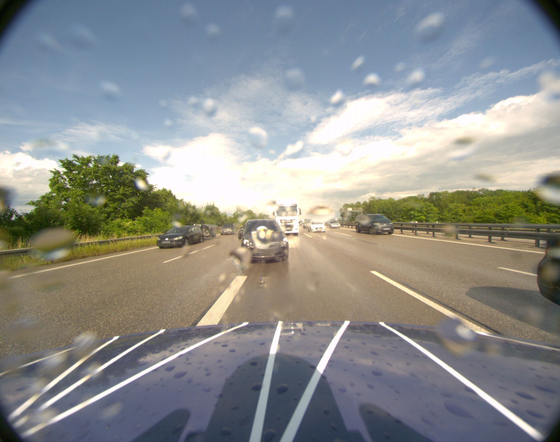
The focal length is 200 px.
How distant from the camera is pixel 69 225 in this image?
1281 centimetres

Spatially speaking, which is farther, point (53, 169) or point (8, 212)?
point (53, 169)

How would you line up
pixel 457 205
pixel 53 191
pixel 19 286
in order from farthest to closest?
pixel 457 205 → pixel 53 191 → pixel 19 286

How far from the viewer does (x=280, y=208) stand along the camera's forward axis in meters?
20.9

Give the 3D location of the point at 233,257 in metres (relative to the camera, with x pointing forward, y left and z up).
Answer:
(9.14, 2.23, -1.59)

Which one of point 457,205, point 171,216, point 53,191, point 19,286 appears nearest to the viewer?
point 19,286

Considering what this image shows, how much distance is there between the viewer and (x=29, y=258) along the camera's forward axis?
8193 millimetres

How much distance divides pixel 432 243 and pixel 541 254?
413 inches

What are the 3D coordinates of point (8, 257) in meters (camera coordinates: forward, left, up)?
(7.70, 10.67, -1.36)

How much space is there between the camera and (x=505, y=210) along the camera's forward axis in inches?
1762

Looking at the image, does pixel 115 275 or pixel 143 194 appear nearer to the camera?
pixel 115 275

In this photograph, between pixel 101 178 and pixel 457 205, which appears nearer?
pixel 101 178

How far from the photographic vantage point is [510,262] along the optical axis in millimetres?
2869

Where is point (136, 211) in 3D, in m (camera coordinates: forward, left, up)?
(25.86, 19.08, 1.49)

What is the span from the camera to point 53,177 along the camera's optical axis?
19090mm

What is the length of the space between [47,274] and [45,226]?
827cm

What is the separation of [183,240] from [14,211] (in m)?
10.9

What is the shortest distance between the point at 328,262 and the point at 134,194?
25.6m

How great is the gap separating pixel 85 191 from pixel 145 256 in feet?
60.7

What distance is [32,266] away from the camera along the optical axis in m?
8.03

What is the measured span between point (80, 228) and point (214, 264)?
12.3 m

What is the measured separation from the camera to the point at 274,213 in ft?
68.3

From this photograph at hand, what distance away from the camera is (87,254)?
10236 millimetres
